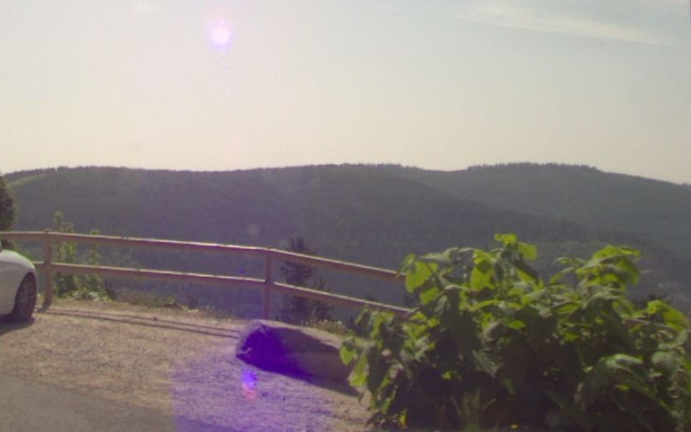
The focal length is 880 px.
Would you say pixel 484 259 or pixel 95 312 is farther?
pixel 95 312

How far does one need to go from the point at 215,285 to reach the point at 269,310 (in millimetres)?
855

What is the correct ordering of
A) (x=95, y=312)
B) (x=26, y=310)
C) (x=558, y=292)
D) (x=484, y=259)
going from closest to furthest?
(x=484, y=259) → (x=558, y=292) → (x=26, y=310) → (x=95, y=312)

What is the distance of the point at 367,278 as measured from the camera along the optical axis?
39.6 ft

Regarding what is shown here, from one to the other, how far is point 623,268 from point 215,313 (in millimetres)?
7063

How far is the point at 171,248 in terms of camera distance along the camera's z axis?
12.7 m

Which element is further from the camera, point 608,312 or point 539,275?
point 539,275

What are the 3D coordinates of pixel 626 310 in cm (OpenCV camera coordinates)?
(180, 58, 613)

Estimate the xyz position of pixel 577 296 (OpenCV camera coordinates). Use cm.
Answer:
(174, 58, 713)

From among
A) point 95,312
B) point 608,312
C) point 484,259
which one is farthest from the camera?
point 95,312

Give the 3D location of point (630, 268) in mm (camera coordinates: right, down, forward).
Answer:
(2114, 367, 7072)

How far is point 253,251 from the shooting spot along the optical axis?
12.5m

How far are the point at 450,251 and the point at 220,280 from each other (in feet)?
19.3

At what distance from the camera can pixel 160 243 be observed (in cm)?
1269

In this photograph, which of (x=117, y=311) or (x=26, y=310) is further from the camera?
(x=117, y=311)

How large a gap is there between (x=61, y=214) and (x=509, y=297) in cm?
1628

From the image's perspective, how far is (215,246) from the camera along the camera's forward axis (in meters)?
12.6

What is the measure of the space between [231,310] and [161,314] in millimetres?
1031

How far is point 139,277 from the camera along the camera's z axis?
12.7 meters

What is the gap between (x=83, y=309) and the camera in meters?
12.7

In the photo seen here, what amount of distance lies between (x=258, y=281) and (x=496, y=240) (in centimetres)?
588

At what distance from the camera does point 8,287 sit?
10.8 metres

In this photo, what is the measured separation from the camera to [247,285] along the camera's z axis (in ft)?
40.9
